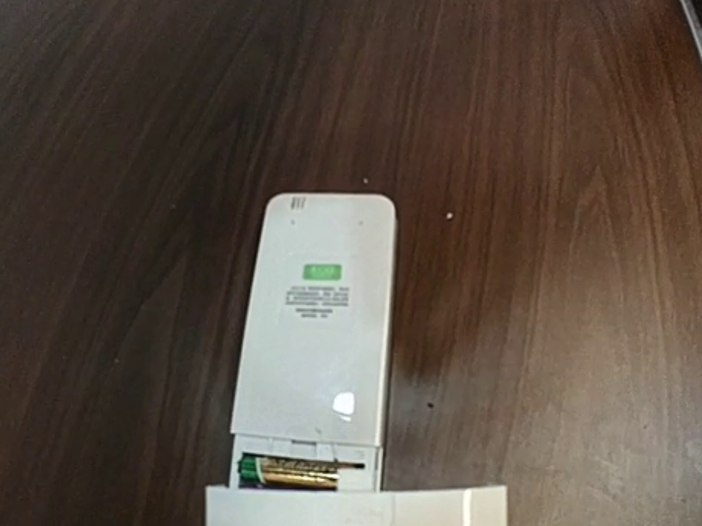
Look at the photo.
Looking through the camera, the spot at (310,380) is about 0.180 metres away.
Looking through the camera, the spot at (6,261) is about 0.239 metres away.
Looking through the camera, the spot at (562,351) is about 0.193 metres away.
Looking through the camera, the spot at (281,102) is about 0.266 metres away.
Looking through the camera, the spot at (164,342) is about 0.210 metres away.
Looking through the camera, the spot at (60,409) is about 0.199 metres away.
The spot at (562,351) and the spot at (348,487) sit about 0.100 metres from each other.
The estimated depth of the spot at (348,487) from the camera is 0.163 metres.
